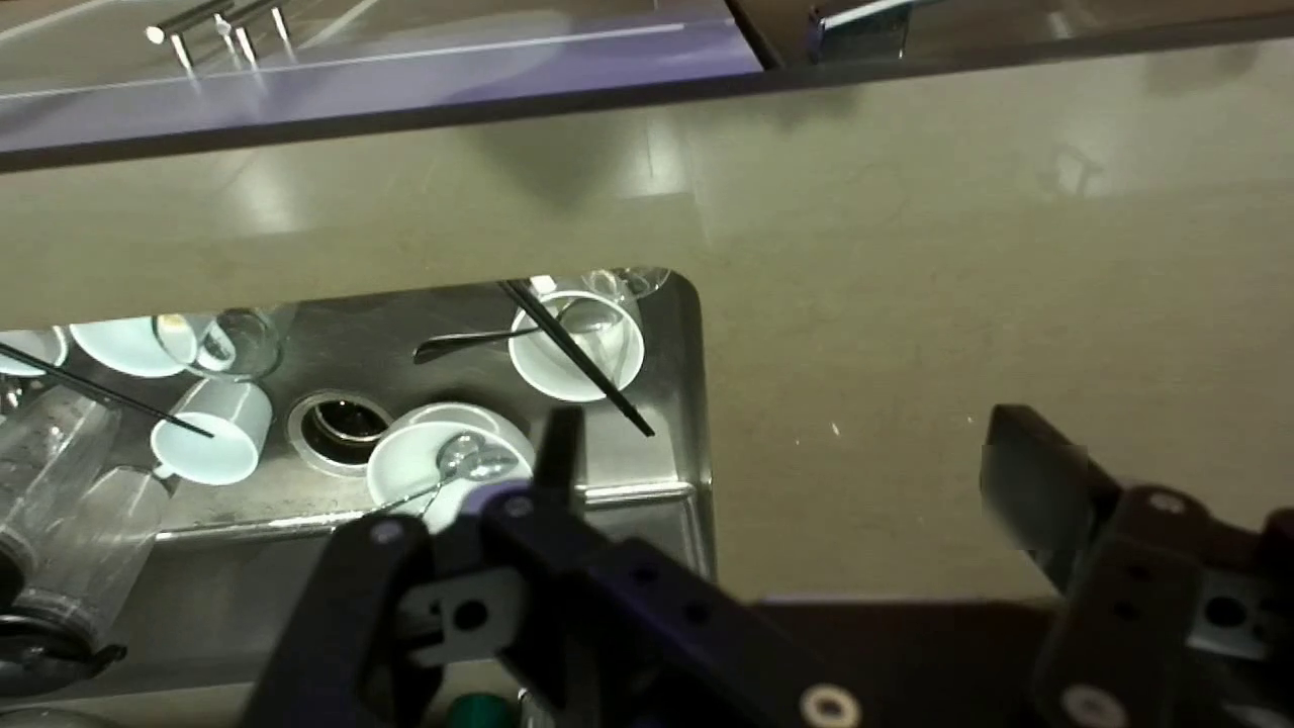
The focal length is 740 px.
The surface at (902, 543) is 0.0cm above the work surface.
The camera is 38.4cm above the work surface.
